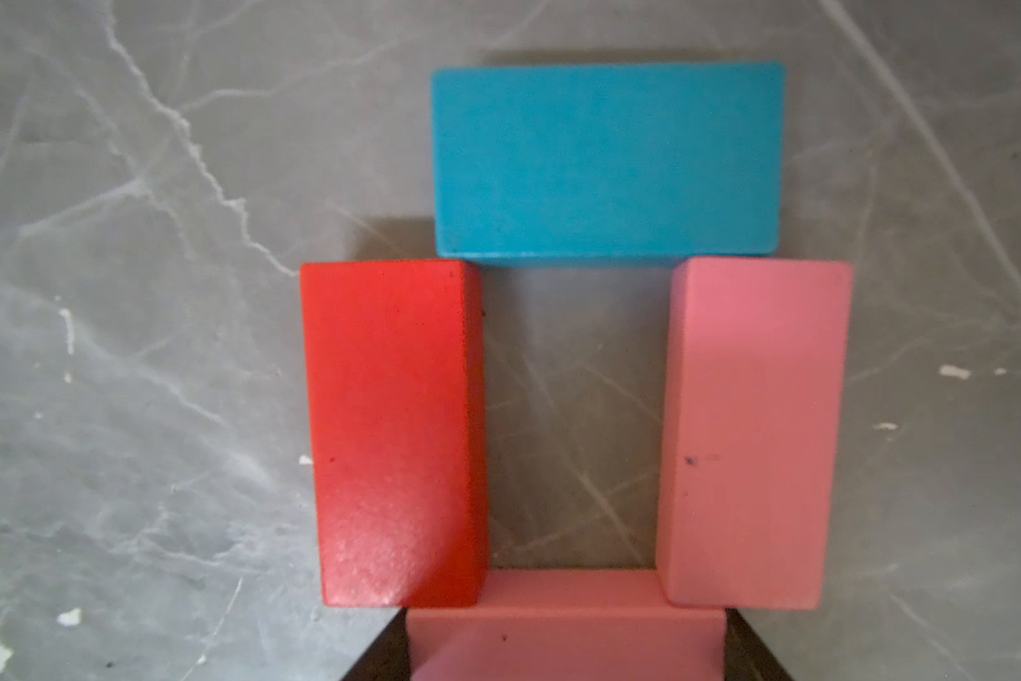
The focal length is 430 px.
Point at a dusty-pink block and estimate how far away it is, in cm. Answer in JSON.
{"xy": [563, 663], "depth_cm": 8.0}
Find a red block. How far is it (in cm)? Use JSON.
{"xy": [395, 431], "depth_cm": 7.7}
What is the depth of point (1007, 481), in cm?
9.1
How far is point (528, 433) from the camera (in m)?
0.092
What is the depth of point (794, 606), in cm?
7.9
